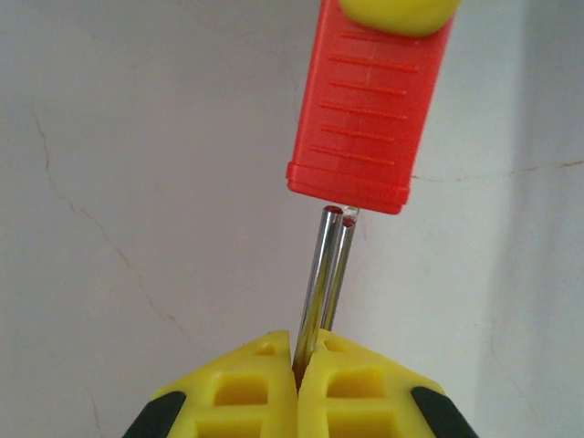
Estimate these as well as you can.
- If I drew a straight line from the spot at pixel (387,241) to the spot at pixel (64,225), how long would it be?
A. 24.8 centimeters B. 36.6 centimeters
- A. 24.8 centimeters
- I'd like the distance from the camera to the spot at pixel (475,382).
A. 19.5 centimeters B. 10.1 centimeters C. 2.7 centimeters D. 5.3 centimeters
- A. 19.5 centimeters
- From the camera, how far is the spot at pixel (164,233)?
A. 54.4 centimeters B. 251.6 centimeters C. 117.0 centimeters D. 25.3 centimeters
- D. 25.3 centimeters
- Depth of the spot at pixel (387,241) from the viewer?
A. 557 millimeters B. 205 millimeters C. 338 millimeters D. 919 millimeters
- B. 205 millimeters
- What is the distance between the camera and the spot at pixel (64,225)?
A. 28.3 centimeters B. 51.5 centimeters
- A. 28.3 centimeters
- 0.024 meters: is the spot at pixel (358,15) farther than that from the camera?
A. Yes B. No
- A. Yes
